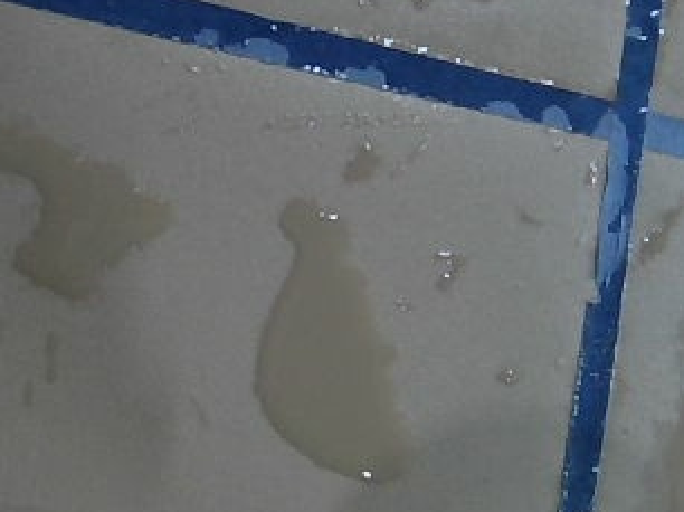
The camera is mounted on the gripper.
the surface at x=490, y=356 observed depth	10 inches.
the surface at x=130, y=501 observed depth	9 inches.
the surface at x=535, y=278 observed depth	10 inches.
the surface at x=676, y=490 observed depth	11 inches.
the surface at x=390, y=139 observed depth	10 inches.
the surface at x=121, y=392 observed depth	9 inches.
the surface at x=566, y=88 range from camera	11 inches.
